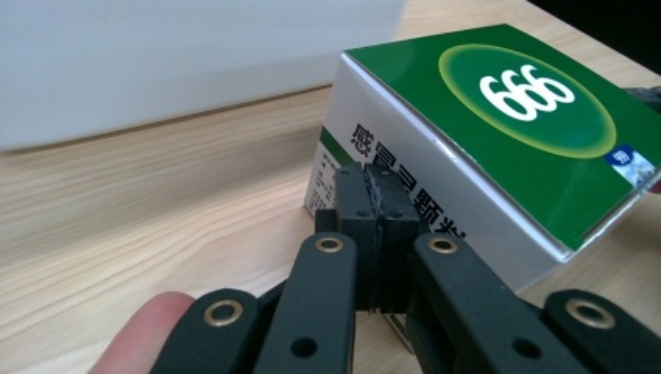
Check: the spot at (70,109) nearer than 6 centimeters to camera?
No.
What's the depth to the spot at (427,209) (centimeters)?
About 8.8 centimeters.
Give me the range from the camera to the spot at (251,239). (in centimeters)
About 13.6 centimeters.
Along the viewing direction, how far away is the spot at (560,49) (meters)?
About 0.341 meters.
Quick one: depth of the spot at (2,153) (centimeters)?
About 13.9 centimeters.
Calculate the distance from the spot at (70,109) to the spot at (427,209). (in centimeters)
About 14.2 centimeters.
